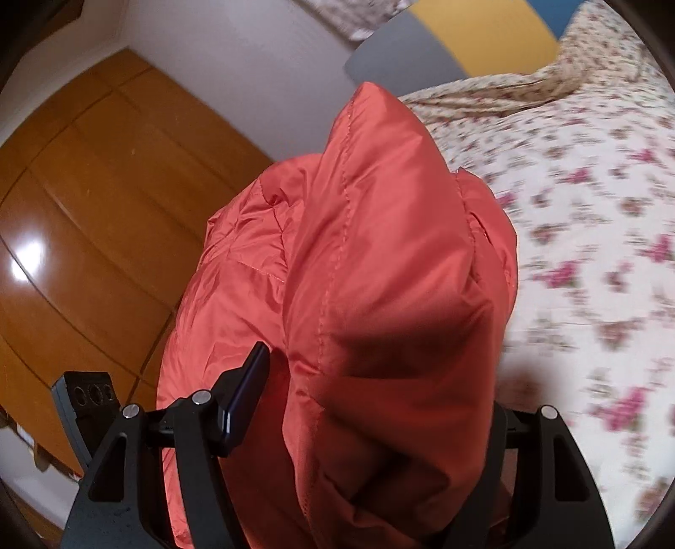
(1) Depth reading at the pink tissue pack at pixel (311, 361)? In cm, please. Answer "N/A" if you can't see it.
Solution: N/A
(2) What's the range from the camera to pixel (292, 141)? In cm, please.
Solution: 149.0
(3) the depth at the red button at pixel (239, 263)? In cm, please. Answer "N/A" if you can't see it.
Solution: N/A
